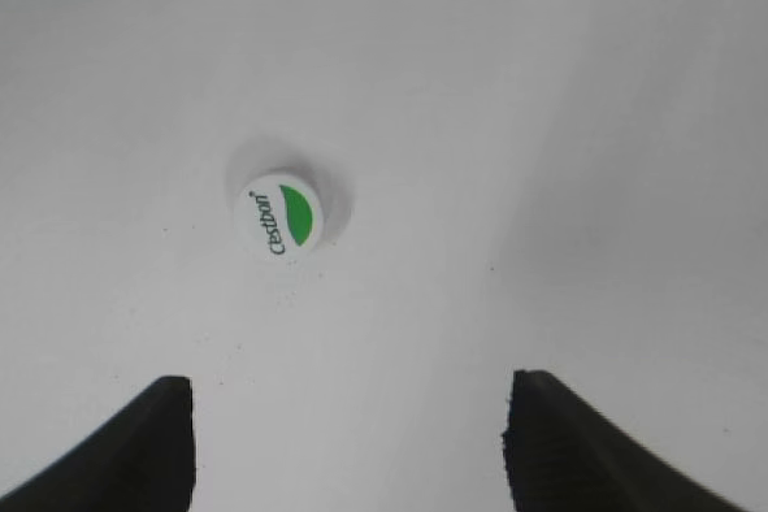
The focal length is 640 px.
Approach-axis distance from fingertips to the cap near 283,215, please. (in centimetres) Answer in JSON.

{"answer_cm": 9.8}

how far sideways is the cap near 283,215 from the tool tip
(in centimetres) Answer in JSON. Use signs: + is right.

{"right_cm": -2.1}

